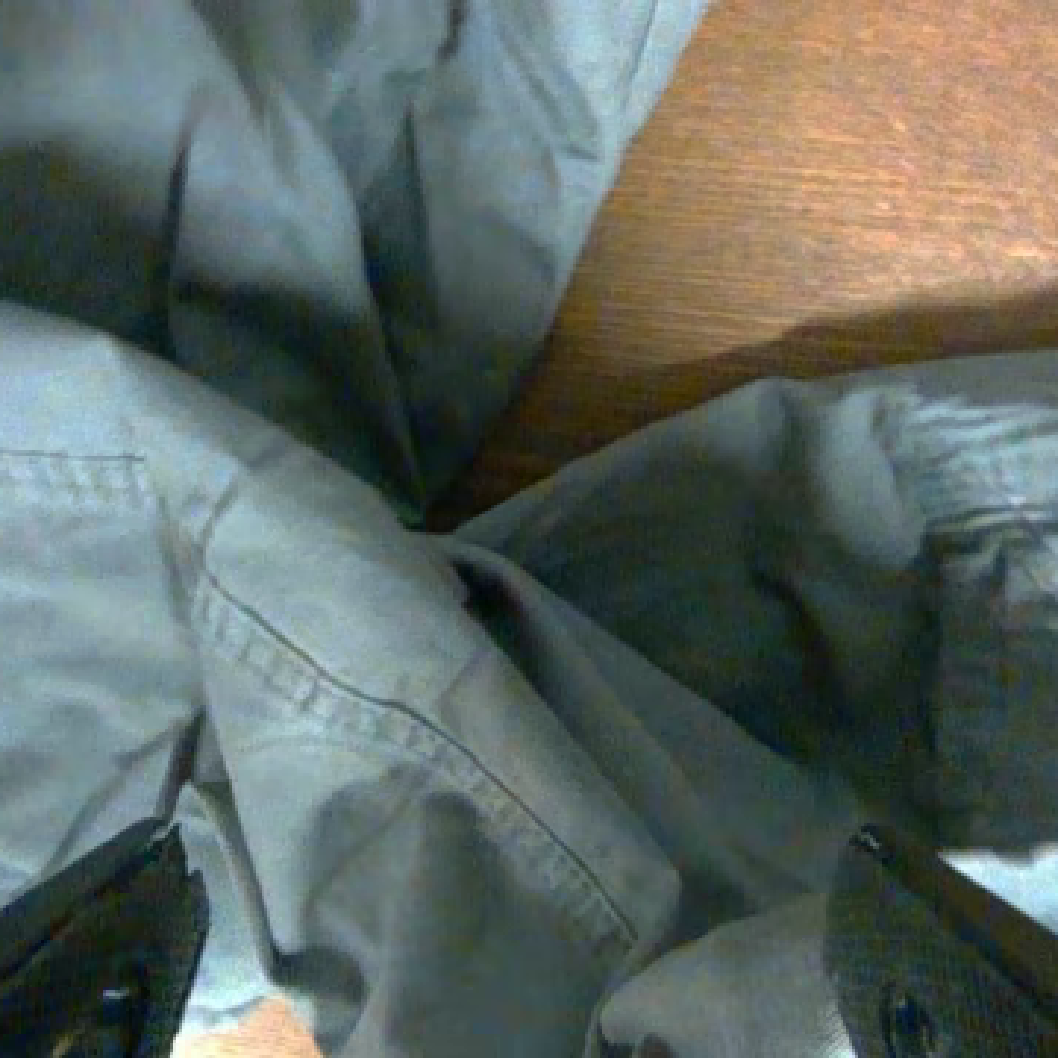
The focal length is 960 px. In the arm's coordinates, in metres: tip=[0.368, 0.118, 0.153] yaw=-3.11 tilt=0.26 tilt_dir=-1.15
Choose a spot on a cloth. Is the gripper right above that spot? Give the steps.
Cloth: pixel (60, 354)
Spot straight below the gripper: (571, 563)
Offset right in the image ≈ -0.097 m
Offset up in the image ≈ 0.050 m
Image right, in the arm's axes = (cos(yaw), sin(yaw)) = (cos(-3.11), sin(-3.11)) = (-1.000, -0.032)
Image up, in the arm's axes = (-sin(yaw), cos(yaw)) = (0.032, -1.000)
Move = offset right × image right + offset up × image up = -0.097 × (-1.000, -0.032) + 0.050 × (0.032, -1.000) = (0.099, -0.047) m
New position = tip + move = (0.368, 0.118) + (0.099, -0.047) = (0.467, 0.071) m
Length of the move = √(0.099² + (-0.047)²) = 0.110 m
Lined up (within 0.02 m)? 0.110 ≥ 0.02, so no
